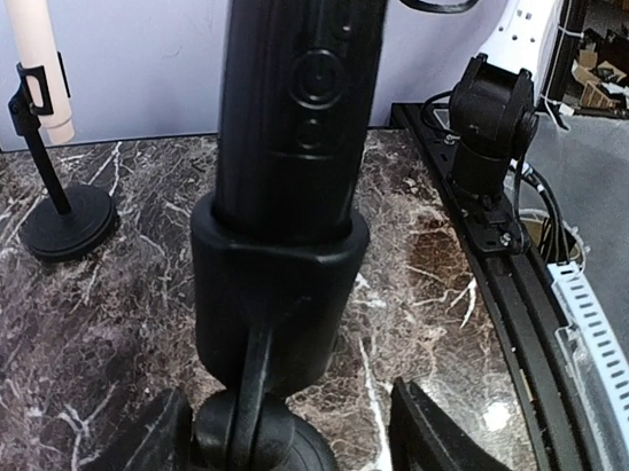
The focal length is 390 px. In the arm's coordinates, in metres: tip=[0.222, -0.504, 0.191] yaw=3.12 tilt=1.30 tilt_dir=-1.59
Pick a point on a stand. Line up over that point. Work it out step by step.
Stand: pixel (69, 224)
Going straight down, the gripper lands at: (290, 406)
Offset right in the image ≈ -0.234 m
Offset up in the image ≈ 0.238 m
Image right, in the arm's axes = (cos(yaw), sin(yaw)) = (cos(3.12), sin(3.12)) = (-1.000, 0.022)
Image up, in the arm's axes = (-sin(yaw), cos(yaw)) = (-0.022, -1.000)
Move = offset right · image right + offset up · image up = -0.234 · (-1.000, 0.022) + 0.238 · (-0.022, -1.000) = (0.229, -0.243) m
New position = tip + move = (0.222, -0.504) + (0.229, -0.243) = (0.451, -0.747) m
Distance to move = √(0.229² + (-0.243)²) = 0.334 m
Lined up already (within 0.02 m)? 0.334 ≥ 0.02, so no
